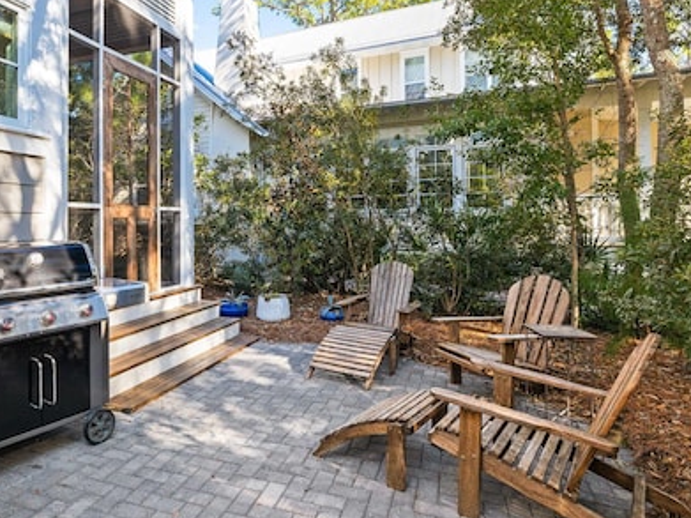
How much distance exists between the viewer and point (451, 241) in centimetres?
733

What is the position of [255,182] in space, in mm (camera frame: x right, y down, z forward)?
(-1444, -1208, 7730)

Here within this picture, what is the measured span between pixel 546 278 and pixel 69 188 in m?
4.62

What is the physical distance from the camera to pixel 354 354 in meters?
4.94

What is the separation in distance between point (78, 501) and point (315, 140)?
5.80m

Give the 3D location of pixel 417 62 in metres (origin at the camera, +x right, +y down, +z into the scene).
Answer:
(1.94, -5.46, 13.94)

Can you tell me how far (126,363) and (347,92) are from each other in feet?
16.7

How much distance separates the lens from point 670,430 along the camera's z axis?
4.03 m

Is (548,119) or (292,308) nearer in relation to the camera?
(548,119)

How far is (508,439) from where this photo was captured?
10.0 feet

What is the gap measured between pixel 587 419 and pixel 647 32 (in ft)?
15.8

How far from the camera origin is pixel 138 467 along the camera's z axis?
3.06 metres

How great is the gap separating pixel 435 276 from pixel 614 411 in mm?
4732

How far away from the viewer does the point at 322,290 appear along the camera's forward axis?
8.54 metres

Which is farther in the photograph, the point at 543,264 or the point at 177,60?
the point at 543,264

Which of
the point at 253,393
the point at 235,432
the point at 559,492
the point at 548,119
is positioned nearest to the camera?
the point at 559,492

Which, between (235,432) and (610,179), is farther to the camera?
(610,179)

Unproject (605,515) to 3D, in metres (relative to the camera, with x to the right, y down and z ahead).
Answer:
(1.34, 1.34, 3.03)

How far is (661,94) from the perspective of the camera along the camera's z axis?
6332 mm

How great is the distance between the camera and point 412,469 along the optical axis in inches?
133

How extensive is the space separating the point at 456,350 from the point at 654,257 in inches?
65.6

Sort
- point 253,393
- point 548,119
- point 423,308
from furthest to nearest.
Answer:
point 423,308 → point 548,119 → point 253,393

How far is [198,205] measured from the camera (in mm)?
8585
